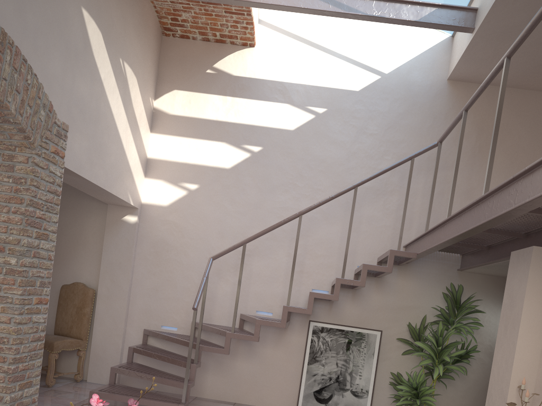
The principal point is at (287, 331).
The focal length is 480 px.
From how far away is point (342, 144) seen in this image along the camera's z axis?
585 centimetres

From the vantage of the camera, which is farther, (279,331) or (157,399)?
(279,331)

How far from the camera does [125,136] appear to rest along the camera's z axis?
5.26m

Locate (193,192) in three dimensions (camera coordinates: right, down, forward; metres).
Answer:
(-1.16, -1.72, 5.96)

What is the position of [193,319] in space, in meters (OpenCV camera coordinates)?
(-0.92, -0.12, 4.71)

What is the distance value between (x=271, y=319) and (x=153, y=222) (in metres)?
1.94

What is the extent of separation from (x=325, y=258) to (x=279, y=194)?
98 cm

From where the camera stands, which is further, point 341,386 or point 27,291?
point 341,386

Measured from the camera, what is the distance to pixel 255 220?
594cm

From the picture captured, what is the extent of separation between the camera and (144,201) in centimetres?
599

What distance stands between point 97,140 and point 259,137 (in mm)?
2026

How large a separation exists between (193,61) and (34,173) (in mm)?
3129

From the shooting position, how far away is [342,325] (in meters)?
5.85

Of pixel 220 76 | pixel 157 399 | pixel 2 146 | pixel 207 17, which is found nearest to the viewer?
pixel 2 146

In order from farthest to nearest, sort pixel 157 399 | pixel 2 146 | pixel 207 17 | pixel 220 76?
pixel 220 76 > pixel 207 17 > pixel 157 399 > pixel 2 146

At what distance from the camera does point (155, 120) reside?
19.5ft

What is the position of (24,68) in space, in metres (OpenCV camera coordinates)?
(-1.87, -1.86, 3.40)

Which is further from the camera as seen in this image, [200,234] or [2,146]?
[200,234]

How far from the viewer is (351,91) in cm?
581

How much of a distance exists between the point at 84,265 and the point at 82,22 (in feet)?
9.19

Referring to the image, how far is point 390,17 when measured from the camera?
15.8 ft

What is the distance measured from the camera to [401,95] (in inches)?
228

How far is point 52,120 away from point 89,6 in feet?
3.91
